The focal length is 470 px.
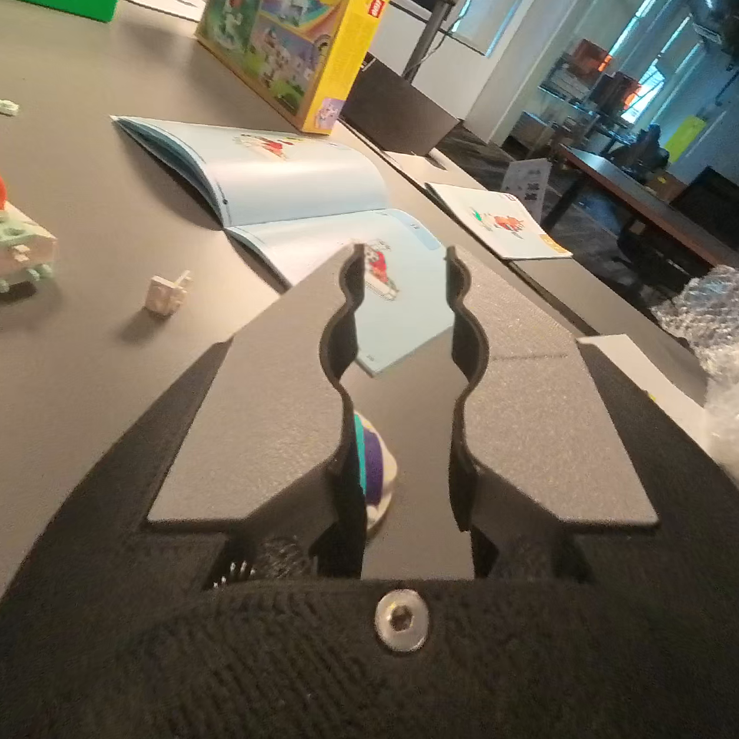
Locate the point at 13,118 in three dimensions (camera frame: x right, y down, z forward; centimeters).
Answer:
(-19.5, -14.0, 25.8)

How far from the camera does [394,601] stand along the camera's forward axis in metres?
0.057

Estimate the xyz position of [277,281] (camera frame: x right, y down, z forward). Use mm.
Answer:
(-50, -51, 264)

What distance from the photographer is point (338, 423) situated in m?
0.081

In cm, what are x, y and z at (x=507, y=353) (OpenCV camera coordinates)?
(2.7, -0.4, 9.1)

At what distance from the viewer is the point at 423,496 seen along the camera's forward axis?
0.689 feet

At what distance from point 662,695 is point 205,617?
4.6 cm

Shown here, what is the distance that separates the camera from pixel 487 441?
0.249ft

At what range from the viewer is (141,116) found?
0.321 metres

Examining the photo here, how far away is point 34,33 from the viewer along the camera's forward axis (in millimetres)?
334

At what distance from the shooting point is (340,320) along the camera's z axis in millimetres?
102

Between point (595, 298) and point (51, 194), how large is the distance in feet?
1.556

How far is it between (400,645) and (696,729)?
29mm

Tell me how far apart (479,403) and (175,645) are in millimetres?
51

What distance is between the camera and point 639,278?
8.511 feet

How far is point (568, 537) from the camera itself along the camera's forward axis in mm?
65

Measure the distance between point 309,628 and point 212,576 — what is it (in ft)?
0.052
